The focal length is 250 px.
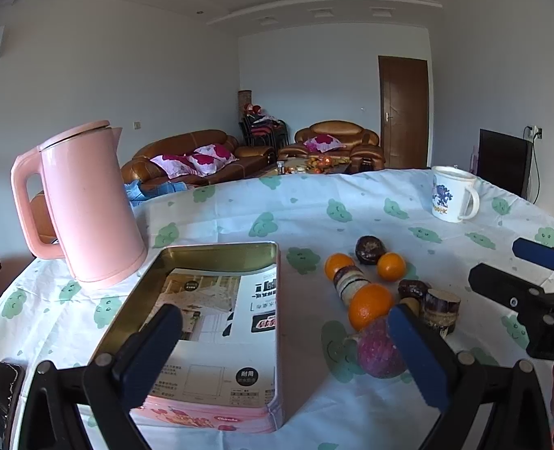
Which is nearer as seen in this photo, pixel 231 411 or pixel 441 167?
pixel 231 411

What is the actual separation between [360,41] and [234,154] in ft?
9.753

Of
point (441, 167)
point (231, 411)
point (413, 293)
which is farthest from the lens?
point (441, 167)

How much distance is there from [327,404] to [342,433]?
0.092 feet

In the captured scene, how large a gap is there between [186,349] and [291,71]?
184.19 inches

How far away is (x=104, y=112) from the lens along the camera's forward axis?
1979 mm

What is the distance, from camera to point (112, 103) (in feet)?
6.692

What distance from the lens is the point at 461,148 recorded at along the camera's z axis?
246.5 centimetres

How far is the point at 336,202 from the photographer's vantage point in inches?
18.79

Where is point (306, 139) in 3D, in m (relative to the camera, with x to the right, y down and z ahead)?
(0.468, -1.408, 3.890)

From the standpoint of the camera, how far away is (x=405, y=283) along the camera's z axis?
9.03 inches

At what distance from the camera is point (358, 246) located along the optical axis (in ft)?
1.029

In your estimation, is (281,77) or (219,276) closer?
(219,276)

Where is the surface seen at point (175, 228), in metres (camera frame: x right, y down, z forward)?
(-0.183, 0.005, 0.423)

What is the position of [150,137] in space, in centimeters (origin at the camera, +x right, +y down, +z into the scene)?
(-155.8, -108.8, 265.4)

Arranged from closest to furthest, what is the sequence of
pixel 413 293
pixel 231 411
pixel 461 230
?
1. pixel 231 411
2. pixel 413 293
3. pixel 461 230

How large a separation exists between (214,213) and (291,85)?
434.5cm

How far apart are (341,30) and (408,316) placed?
4.819 meters

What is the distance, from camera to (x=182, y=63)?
2.847 meters

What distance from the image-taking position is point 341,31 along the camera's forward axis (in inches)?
128.69

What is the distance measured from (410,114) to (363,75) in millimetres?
1033

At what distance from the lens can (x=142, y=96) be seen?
239.1 centimetres
